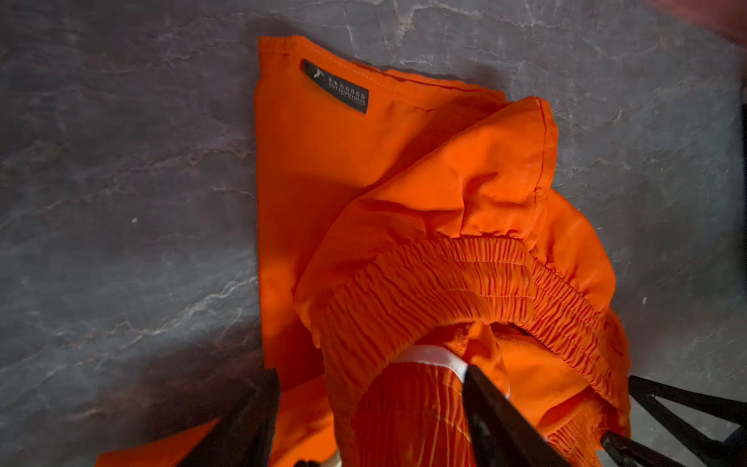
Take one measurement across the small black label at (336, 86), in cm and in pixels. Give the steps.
True size ≈ 3.9 cm
Edges: (305, 71), (367, 102)
Size in the image = √((367 - 305)² + (102 - 71)²) = 69 px
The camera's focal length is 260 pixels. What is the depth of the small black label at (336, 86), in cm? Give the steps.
Depth = focal length · true size / size in the image = 260 · 3.9 / 69 = 14.7 cm
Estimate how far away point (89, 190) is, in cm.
12.6
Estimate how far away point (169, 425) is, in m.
0.137
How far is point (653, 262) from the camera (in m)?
0.270
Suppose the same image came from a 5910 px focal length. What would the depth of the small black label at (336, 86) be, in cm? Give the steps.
Depth = focal length · true size / size in the image = 5910 · 3.9 / 69 = 334.0 cm
